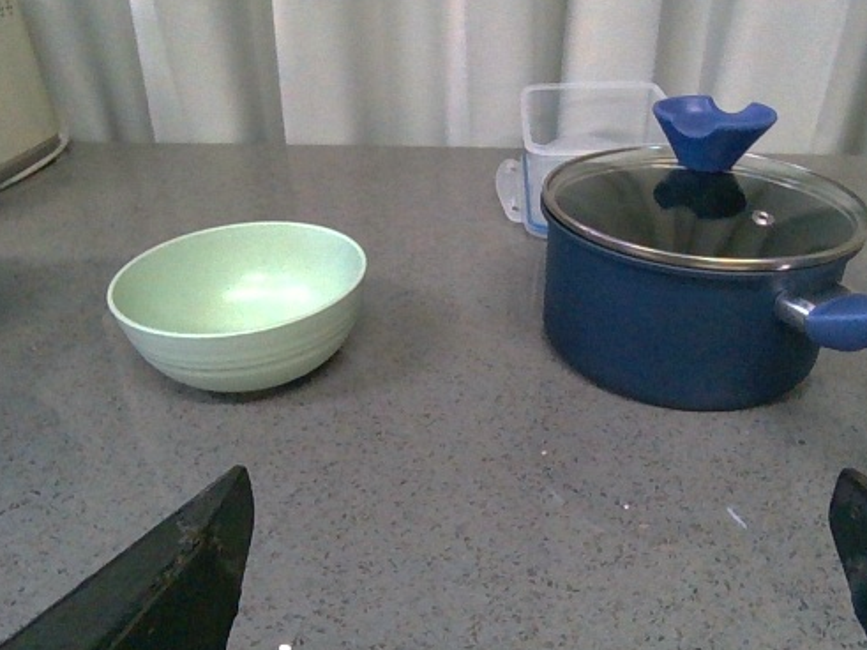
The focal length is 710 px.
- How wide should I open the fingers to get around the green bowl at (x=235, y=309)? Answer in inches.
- Approx. 4.8 inches
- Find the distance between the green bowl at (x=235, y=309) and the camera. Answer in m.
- Approx. 0.422 meters
